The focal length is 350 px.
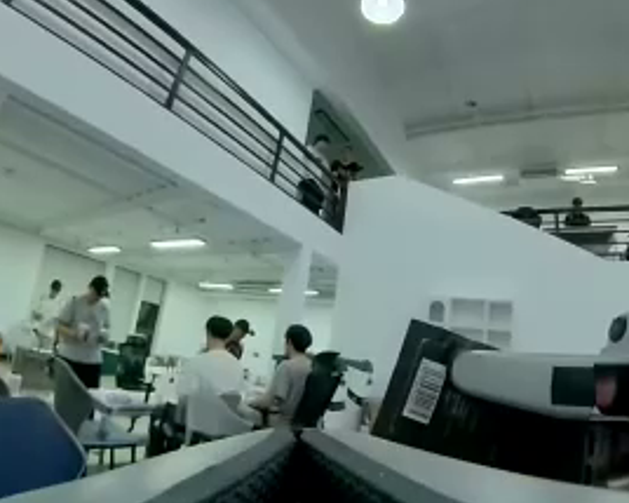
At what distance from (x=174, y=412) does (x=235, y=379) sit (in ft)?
1.620

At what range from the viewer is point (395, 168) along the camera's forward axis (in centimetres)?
746.9

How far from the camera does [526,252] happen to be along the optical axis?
159.82 inches

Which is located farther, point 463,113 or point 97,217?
point 463,113

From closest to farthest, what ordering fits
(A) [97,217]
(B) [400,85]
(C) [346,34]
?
(A) [97,217] < (C) [346,34] < (B) [400,85]

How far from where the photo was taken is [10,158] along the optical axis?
3311 millimetres

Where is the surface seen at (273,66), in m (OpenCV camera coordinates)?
(-0.556, -2.591, 4.628)

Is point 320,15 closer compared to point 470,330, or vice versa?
point 470,330

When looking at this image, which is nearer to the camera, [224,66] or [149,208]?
[224,66]

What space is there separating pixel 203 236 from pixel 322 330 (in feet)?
10.533

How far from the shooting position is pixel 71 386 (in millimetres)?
1662

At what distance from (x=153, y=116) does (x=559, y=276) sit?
4.703 meters

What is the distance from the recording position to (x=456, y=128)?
288.72 inches

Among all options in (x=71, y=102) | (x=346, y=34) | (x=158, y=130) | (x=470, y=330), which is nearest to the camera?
(x=71, y=102)

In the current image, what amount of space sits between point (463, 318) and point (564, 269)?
4.581 ft

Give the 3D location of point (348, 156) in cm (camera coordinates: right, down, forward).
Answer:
(73.0, -202.5, 739.2)

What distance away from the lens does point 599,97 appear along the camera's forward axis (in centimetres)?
585.5

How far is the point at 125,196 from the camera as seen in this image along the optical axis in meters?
4.187

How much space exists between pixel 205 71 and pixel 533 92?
621.3cm

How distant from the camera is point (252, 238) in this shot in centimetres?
534.1

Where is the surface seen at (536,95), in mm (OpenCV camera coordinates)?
(4421, -3105, 6147)

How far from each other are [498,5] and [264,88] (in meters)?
3.907

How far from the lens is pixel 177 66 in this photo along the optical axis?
3219 mm
